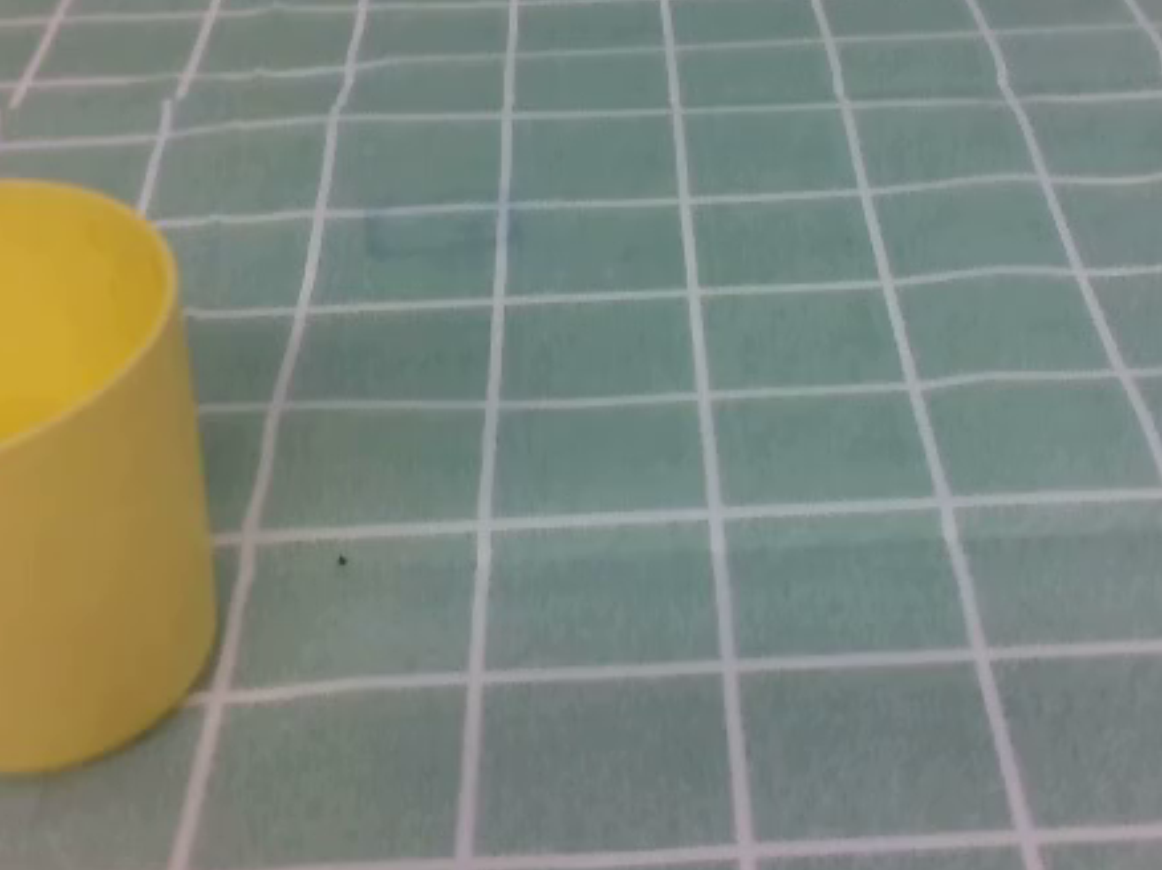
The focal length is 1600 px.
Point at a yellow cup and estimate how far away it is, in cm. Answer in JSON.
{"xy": [27, 513], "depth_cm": 24.3}
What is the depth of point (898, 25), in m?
0.502
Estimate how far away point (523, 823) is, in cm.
28.5
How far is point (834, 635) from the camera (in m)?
0.316
